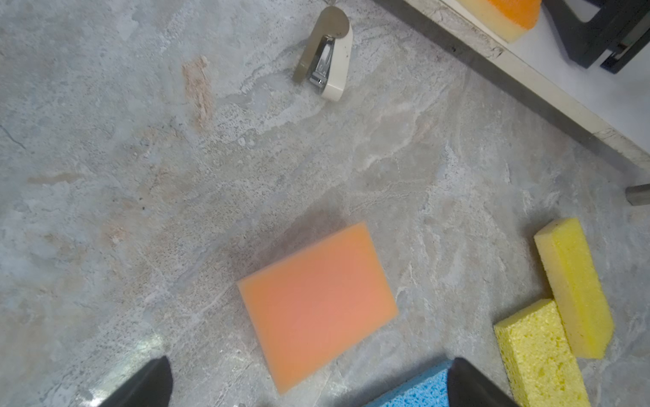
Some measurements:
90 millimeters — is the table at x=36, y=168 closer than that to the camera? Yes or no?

No.

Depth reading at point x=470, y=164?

308 millimeters.

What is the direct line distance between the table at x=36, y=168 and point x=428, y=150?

308 millimeters.

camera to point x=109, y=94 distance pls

193 millimeters.

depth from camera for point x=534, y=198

336 millimeters.

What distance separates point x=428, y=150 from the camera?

290 millimeters.

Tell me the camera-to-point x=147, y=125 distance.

199 millimeters.

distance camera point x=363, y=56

279 millimeters.

